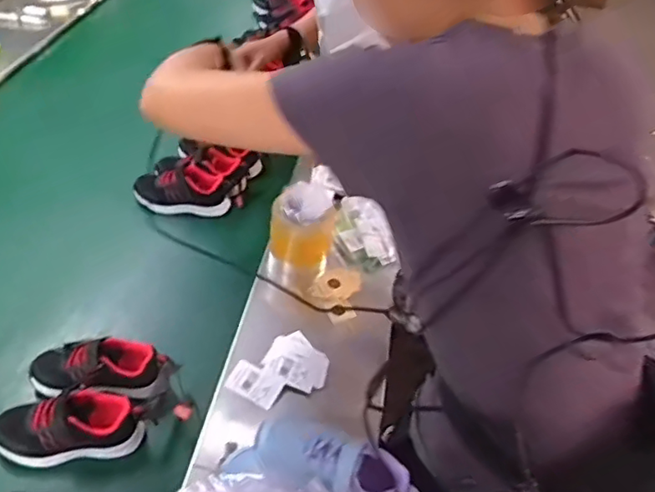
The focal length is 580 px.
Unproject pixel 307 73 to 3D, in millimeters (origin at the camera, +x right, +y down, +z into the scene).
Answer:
(-18, -152, 510)

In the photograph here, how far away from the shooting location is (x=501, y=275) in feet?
1.820

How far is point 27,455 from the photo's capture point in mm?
731

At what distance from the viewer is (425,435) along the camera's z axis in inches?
27.34

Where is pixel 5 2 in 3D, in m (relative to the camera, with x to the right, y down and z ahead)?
(-1.227, -0.930, 2.154)

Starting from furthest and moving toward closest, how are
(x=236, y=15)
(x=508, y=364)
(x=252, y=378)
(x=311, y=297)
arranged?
(x=236, y=15)
(x=311, y=297)
(x=252, y=378)
(x=508, y=364)

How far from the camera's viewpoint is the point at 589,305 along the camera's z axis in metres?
0.592

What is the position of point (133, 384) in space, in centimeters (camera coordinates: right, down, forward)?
(-26.5, 18.9, 79.1)

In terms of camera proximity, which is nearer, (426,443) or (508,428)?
(508,428)

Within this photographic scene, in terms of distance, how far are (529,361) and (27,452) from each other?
0.614 m

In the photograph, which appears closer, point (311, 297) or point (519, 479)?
point (519, 479)

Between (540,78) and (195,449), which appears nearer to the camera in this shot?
(540,78)

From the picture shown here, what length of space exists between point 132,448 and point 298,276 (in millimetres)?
388

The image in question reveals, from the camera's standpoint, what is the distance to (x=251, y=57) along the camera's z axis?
1243 millimetres

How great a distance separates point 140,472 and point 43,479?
0.120 m

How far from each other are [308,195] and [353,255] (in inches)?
6.50

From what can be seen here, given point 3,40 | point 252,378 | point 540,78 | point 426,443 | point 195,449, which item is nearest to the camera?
point 540,78

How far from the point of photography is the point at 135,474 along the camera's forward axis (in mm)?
772

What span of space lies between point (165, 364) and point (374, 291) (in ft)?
1.191

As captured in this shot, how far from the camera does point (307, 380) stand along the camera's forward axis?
33.62 inches

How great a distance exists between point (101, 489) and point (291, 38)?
0.967 metres

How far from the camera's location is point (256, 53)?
1.238 meters

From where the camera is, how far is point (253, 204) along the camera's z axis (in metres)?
1.151
